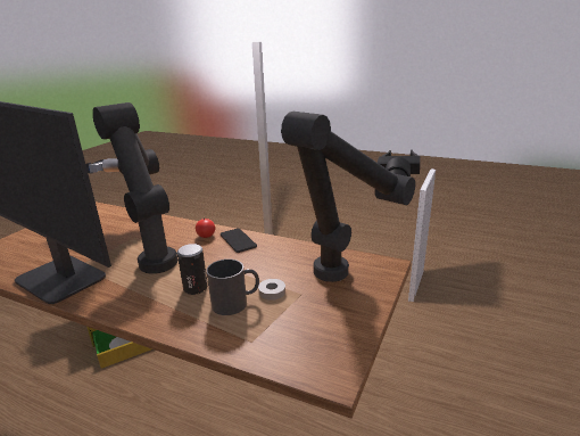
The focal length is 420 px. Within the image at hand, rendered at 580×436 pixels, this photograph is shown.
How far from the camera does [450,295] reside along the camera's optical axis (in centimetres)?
256.6

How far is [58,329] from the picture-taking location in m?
2.398

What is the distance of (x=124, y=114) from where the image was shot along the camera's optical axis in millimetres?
1141

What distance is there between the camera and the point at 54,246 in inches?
46.01

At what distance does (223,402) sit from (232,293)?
1.105m

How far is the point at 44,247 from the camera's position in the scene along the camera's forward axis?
54.98 inches

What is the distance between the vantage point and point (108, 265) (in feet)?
3.268

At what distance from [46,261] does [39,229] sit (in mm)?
198

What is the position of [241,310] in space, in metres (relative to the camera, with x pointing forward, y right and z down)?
(1.046, -0.120, 0.231)

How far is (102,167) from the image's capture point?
148.7 centimetres

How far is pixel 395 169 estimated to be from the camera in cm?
117.6

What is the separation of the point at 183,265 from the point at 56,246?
38.0 cm

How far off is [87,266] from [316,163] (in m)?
0.773

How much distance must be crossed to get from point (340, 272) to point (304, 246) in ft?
0.753

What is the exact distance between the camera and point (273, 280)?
3.718 feet

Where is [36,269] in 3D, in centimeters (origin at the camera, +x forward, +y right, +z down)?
(124.9, -74.9, 15.2)

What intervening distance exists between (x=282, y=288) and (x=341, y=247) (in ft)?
0.627

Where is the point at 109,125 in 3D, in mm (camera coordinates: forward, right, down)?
(1119, -475, -243)
